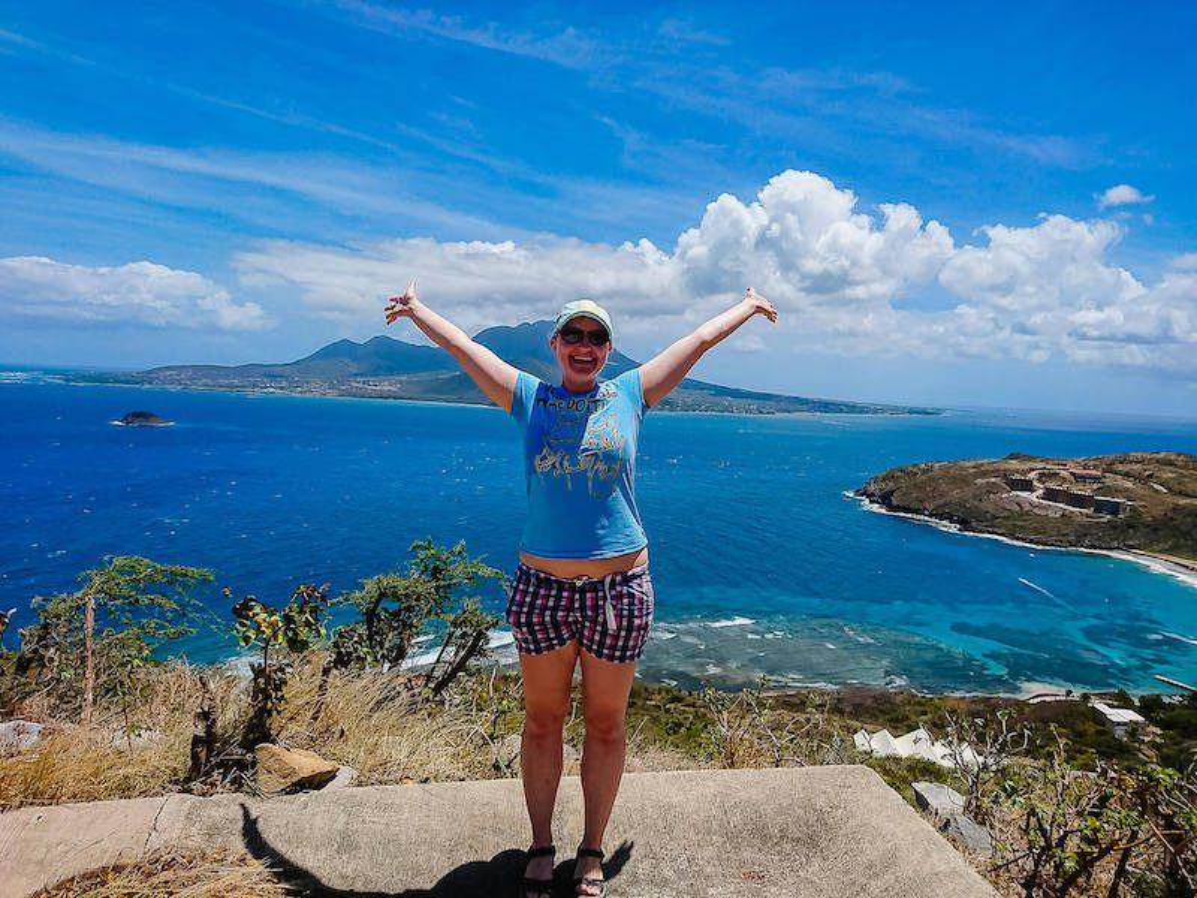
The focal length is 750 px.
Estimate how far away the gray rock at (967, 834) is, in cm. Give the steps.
Opposite edges: (945, 818), (992, 850)
Physical size ≈ 28.4 cm
Apparent size = √((992 − 945)² + (850 − 818)²) = 57 px
Depth = focal length × physical size ÷ apparent size = 750 × 28.4 ÷ 57 = 373.7 cm
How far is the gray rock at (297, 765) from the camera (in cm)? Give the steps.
Opposite edges: (255, 770), (340, 766)
Physical size ≈ 35.9 cm
Apparent size = √((340 − 255)² + (770 − 766)²) = 85 px
Depth = focal length × physical size ÷ apparent size = 750 × 35.9 ÷ 85 = 316.8 cm
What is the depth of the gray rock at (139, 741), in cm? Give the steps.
Opposite edges: (111, 741), (160, 739)
Physical size ≈ 22.4 cm
Apparent size = √((160 − 111)² + (741 − 739)²) = 49 px
Depth = focal length × physical size ÷ apparent size = 750 × 22.4 ÷ 49 = 342.9 cm
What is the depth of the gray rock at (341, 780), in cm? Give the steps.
Opposite edges: (346, 765), (325, 791)
Physical size ≈ 15.0 cm
Apparent size = √((346 − 325)² + (791 − 765)²) = 33 px
Depth = focal length × physical size ÷ apparent size = 750 × 15.0 ÷ 33 = 340.9 cm
